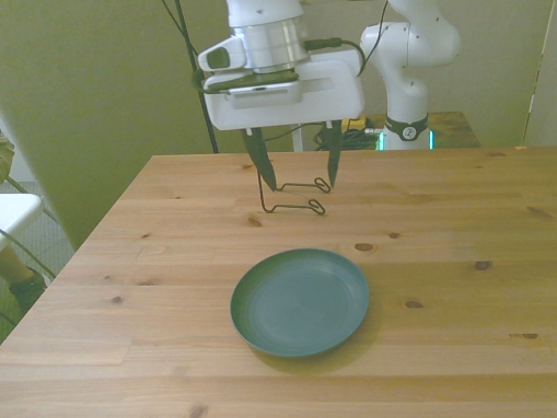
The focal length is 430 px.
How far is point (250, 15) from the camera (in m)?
0.47
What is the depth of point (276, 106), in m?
0.54
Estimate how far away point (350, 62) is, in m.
0.51
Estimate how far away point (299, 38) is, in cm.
49.6
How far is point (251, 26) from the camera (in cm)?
47.9
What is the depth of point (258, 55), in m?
0.49
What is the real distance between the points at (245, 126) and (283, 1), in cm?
16.9
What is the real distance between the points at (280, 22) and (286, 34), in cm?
1.4
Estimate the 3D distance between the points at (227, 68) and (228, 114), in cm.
6.6
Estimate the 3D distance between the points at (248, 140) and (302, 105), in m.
0.10
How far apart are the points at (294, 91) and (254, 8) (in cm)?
10.5
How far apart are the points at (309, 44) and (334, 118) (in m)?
0.09
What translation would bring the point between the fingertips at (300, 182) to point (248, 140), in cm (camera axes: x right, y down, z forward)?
-6.6, -5.6, -3.2
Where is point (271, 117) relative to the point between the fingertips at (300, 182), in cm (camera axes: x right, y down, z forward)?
-3.0, -8.2, -6.2
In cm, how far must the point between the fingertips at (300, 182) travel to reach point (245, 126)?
10.9
